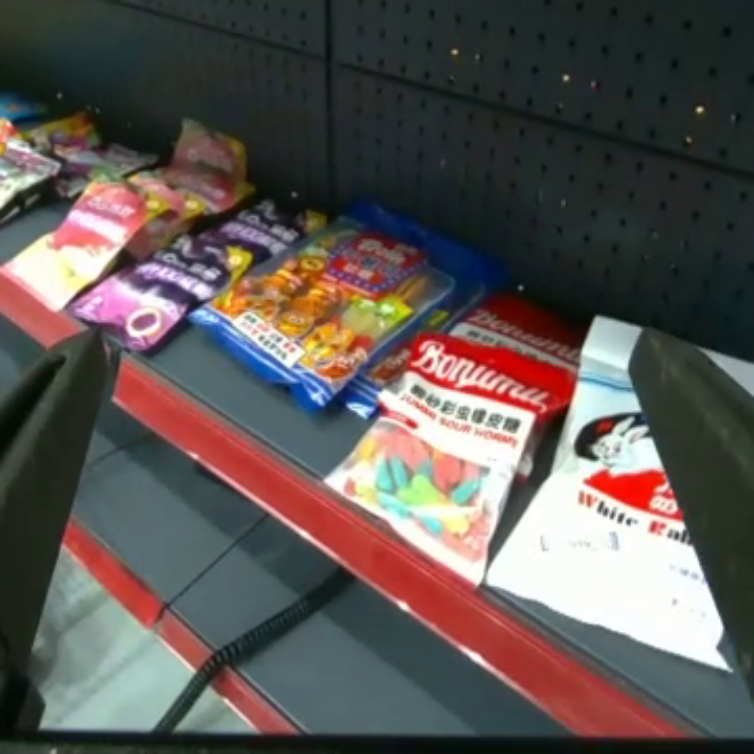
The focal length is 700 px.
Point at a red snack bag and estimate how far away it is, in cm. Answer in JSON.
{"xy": [474, 398], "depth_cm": 50.7}
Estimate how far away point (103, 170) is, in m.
0.866
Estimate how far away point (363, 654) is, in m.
0.840
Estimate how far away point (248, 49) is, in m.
0.723
